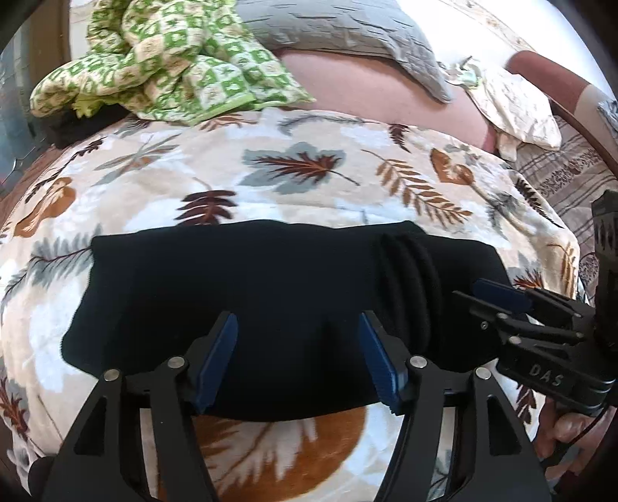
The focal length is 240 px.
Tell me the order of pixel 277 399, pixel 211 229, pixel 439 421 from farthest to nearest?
pixel 211 229, pixel 277 399, pixel 439 421

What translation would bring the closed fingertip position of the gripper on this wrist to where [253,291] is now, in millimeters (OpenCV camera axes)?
(-27, -10, 17)

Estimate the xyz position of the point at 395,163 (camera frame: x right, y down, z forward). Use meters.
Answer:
(0.161, -0.146, 0.348)

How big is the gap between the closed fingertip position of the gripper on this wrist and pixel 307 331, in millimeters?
16

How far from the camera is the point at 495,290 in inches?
5.80

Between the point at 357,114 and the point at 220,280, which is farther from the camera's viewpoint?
the point at 357,114

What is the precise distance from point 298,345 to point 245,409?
1.97 inches

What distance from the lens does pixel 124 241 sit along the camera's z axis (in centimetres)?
15.5

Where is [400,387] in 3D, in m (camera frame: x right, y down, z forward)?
(0.035, 0.045, 0.065)

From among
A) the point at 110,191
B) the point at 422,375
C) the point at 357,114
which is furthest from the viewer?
the point at 357,114

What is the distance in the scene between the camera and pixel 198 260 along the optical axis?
0.505ft

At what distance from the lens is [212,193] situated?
0.809ft

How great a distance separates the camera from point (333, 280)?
0.161 metres

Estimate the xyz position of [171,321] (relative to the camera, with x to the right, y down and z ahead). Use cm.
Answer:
(-7.7, 4.2, 12.7)

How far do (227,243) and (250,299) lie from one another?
1.84 inches

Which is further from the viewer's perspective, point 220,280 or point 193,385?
point 220,280

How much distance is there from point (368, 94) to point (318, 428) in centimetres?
63.6

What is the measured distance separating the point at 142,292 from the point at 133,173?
0.556 ft

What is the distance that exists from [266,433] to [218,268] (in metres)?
0.113

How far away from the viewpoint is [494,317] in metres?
0.108

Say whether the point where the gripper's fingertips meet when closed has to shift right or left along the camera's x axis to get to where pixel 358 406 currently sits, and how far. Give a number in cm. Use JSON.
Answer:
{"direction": "right", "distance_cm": 3.9}

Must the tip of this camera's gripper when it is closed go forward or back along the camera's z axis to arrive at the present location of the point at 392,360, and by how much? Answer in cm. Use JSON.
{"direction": "back", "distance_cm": 5.5}

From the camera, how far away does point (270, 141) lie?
33.7 centimetres

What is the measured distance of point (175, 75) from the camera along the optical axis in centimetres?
31.8

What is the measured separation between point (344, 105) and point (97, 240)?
1.871 feet

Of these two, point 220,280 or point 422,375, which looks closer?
point 422,375

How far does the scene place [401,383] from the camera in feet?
0.217
